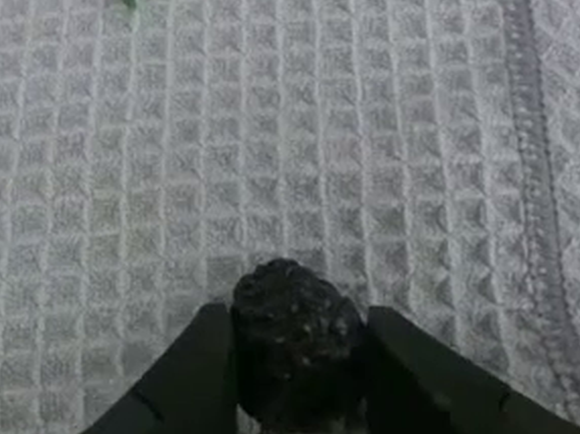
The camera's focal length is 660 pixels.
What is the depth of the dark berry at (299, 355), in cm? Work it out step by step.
True span ≈ 2.6 cm
Edges: (292, 261), (306, 428)
Apparent span = √((306 − 292)² + (428 − 261)²) = 168 px
Depth = focal length × true span / apparent span = 660 × 2.6 / 168 = 10.2 cm
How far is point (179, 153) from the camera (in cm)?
12.1
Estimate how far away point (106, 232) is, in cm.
11.7
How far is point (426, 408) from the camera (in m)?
0.078
